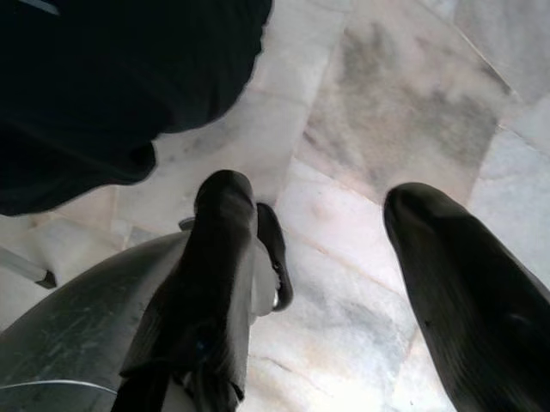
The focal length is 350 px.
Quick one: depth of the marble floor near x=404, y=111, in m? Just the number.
0.605
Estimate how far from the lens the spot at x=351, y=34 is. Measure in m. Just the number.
0.611
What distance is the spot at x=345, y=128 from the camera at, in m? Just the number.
0.614
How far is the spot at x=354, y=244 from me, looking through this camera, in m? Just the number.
0.615
